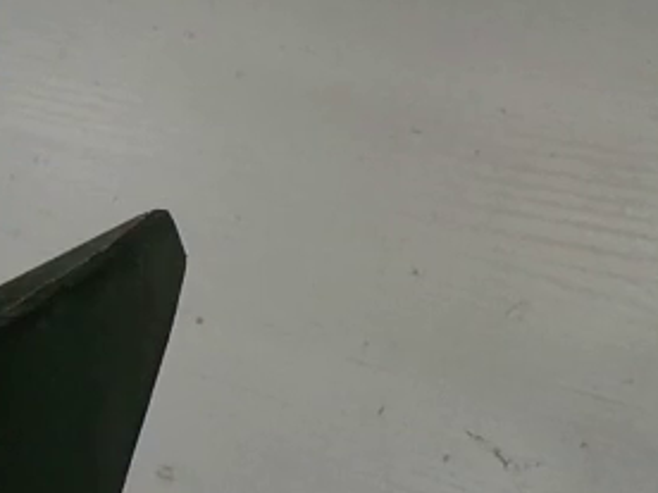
How far from the camera would you say point (170, 53) is, in centimeters?

33.2

Say how far point (289, 272) is from point (170, 53). (Unit: centimeters)

9.0

Find the distance between point (368, 260) and point (475, 446). (Unit: centimeters)

6.6

Estimate the distance that separates point (561, 179) and point (137, 36). (Unit: centimeters)

15.9

Report the depth value at point (137, 36). (Unit: centimeters)

33.7

depth from camera for point (368, 260)
(Unit: centimeters)

30.1

How far off is point (289, 272) from whoever took this picture, in centimeters?

30.9

